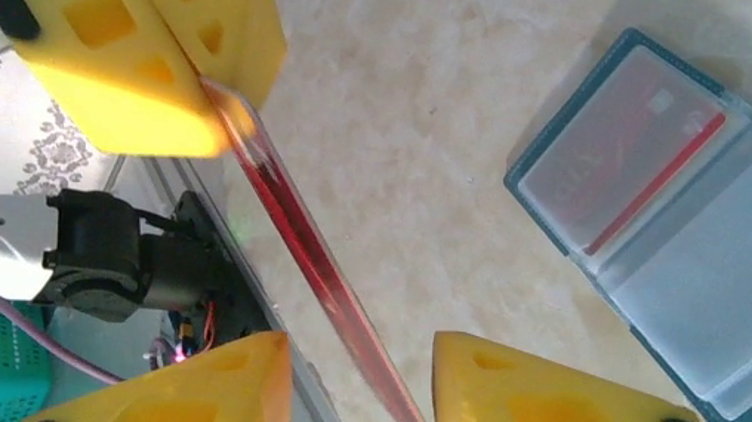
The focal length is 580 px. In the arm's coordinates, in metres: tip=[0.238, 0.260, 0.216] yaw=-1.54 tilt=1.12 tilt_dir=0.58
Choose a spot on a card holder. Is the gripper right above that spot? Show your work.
Card holder: at (714, 270)
Going straight down, the gripper lands at: (743, 380)
Offset right in the image ≈ -0.001 m
Offset up in the image ≈ 0.042 m
Image right, in the arm's axes = (cos(yaw), sin(yaw)) = (cos(-1.54), sin(-1.54)) = (0.031, -1.000)
Image up, in the arm's axes = (-sin(yaw), cos(yaw)) = (1.000, 0.031)
Move = offset right × image right + offset up × image up = -0.001 × (0.031, -1.000) + 0.042 × (1.000, 0.031) = (0.042, 0.002) m
Target = tip + move = (0.238, 0.260) + (0.042, 0.002) = (0.280, 0.262) m
Length of the move = √(0.042² + 0.002²) = 0.042 m
Lined up (within 0.02 m)? 0.042 ≥ 0.02, so no
